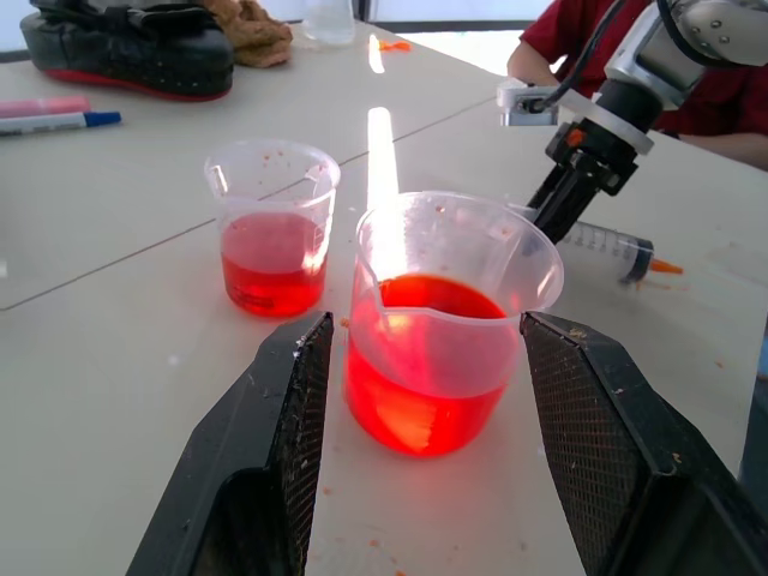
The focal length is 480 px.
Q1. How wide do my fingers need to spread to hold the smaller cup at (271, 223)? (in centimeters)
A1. 6.2 centimeters wide.

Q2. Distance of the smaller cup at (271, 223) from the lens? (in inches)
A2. It's about 10.2 inches away.

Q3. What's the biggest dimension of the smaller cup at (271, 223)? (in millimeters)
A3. It's 109 millimeters long.

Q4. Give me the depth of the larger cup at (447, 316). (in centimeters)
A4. I'd say 17.9 centimeters.

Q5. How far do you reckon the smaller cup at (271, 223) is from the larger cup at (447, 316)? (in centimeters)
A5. Roughly 12.5 centimeters in a straight line.

